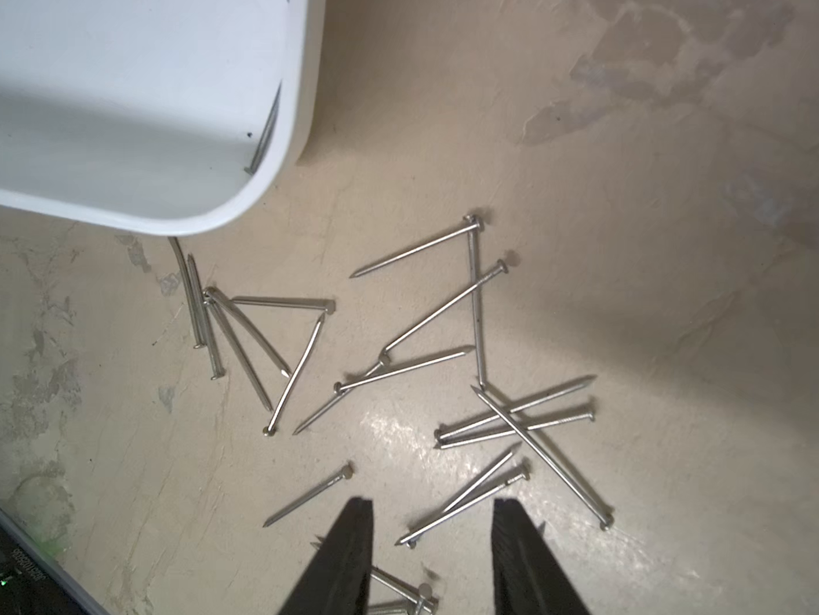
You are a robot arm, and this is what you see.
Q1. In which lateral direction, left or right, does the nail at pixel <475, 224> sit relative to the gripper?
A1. right

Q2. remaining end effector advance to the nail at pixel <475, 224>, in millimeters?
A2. about 109 millimeters

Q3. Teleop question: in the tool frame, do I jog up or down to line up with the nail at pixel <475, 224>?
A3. up

